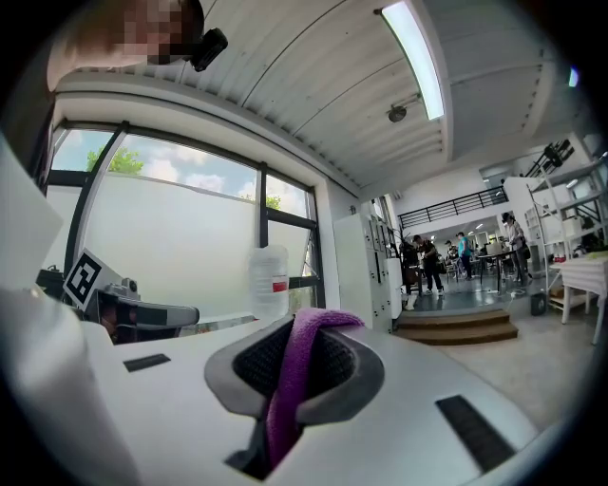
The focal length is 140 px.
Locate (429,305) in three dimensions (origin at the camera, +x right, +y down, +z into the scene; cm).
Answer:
(249.1, 114.7, 210.1)

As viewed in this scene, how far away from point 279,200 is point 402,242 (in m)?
2.610

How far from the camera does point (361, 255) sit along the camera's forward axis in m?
1.622

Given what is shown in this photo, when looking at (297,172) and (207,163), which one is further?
(297,172)

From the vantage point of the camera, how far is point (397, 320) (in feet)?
6.525

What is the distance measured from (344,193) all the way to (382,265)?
58.65 inches

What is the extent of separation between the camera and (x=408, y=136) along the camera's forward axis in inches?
58.81

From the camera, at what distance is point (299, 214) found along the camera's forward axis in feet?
6.985

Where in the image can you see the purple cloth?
[296, 370]

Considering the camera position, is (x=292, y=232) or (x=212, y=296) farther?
(x=292, y=232)

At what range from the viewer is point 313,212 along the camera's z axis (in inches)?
87.80

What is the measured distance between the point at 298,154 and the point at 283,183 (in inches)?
18.74

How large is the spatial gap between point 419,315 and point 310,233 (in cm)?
235.5

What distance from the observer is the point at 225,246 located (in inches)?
50.54

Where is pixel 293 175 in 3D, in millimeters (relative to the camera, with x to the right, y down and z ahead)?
(-119, -1066, 2023)

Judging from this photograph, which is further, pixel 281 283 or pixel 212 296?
pixel 212 296

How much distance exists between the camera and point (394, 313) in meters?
1.971

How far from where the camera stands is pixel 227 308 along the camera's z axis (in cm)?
118.9
